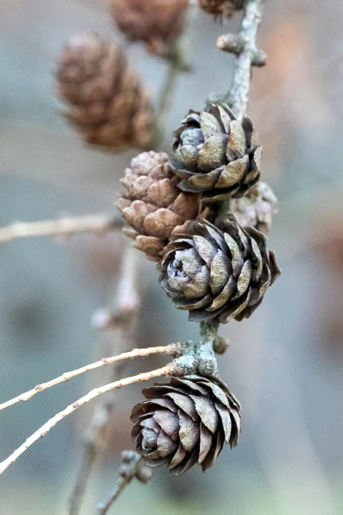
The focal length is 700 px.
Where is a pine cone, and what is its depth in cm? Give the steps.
Location: (219, 271)
Edge pixels: (160, 281), (275, 262)
Size in the image = √((275 − 160)² + (281 − 262)²) = 117 px
Actual size ≈ 2.7 cm
Depth = focal length × actual size / size in the image = 700 × 2.7 / 117 = 16.2 cm
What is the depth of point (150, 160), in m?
0.176
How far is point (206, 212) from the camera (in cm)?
17.4
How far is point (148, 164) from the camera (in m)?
0.175
